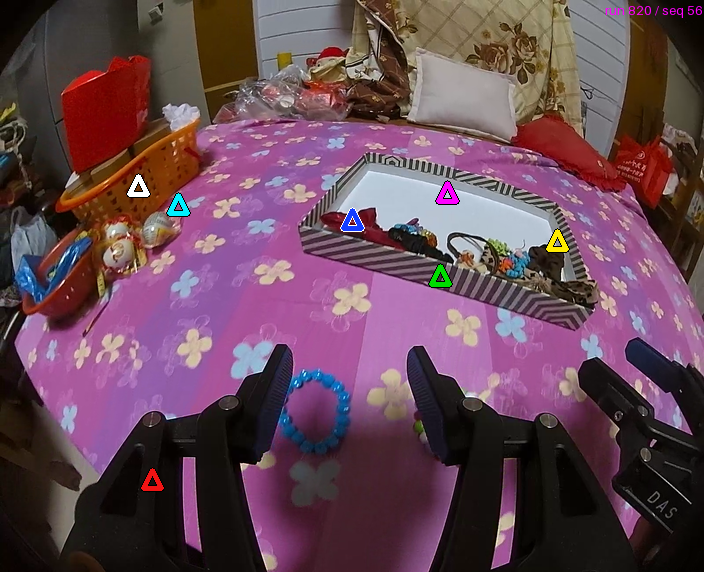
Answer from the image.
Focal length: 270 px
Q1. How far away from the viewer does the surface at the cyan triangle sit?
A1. Roughly 39.6 cm from the viewpoint.

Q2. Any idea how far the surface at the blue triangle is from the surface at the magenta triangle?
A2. My estimate is 18.5 cm.

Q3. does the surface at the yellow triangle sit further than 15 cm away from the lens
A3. Yep

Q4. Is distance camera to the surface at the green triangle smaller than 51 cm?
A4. Yep

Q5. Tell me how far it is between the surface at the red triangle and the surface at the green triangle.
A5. I'd say 24.9 cm.

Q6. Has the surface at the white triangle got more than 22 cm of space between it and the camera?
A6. Yep

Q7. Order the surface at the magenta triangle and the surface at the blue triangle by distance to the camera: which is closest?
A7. The surface at the blue triangle, it seems.

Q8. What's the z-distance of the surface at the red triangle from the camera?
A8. The camera is 4.2 cm from the surface at the red triangle.

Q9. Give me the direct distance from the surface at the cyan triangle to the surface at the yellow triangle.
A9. About 61.7 cm apart.

